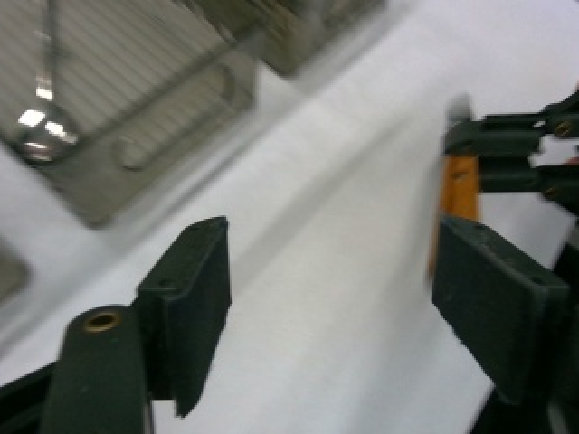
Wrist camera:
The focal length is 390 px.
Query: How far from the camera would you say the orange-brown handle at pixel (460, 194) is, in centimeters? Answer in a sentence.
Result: Looking through the camera, the orange-brown handle at pixel (460, 194) is about 17 centimeters away.
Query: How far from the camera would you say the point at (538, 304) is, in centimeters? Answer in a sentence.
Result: Along the camera's viewing axis, the point at (538, 304) is 6 centimeters out.
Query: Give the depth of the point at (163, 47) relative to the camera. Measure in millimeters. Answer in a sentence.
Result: The point at (163, 47) has a depth from the camera of 309 millimeters.
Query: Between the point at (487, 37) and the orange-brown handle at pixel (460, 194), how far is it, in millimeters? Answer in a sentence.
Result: Measured in 3D, the distance from the orange-brown handle at pixel (460, 194) to the point at (487, 37) is 279 millimeters.
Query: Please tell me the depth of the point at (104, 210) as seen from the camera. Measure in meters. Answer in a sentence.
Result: The point at (104, 210) lies at roughly 0.23 meters from the camera.
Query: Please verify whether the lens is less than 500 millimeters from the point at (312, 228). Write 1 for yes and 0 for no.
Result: 1
